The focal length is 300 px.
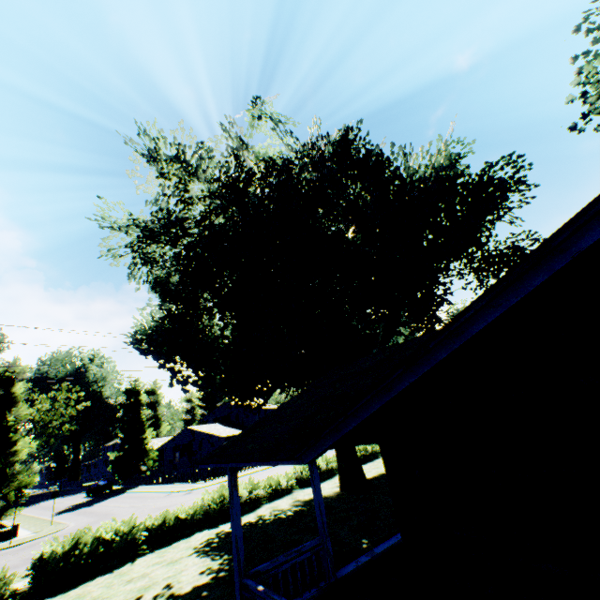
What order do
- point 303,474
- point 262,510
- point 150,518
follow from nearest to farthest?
1. point 150,518
2. point 262,510
3. point 303,474

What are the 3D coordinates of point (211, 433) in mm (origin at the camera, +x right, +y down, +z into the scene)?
(-12874, 19413, 43594)

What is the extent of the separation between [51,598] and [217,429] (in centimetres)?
3752

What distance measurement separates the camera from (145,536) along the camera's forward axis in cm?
1405

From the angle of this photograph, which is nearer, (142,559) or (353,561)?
(353,561)

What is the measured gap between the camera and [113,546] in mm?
12750

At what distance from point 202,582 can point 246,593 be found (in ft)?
15.3

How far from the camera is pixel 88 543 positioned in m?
12.6

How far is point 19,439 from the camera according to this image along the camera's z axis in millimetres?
30766

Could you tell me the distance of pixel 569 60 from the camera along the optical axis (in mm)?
12383

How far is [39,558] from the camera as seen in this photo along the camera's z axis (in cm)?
1176

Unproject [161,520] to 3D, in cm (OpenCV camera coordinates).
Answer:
(-679, 1084, 1473)

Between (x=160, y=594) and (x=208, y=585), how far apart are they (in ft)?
4.88

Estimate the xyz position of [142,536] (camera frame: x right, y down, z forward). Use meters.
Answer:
(-7.12, 10.74, 13.61)

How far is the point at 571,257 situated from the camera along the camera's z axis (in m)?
2.27

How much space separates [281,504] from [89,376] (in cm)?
7441

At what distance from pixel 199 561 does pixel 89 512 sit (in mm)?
24623

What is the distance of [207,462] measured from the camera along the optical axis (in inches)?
274

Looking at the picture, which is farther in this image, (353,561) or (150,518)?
(150,518)

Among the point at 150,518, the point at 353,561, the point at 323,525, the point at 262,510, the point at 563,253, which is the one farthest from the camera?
the point at 262,510

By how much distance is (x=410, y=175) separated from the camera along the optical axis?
17688 mm

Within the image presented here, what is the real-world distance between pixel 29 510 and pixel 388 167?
56.6 m

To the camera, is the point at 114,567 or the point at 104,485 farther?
the point at 104,485
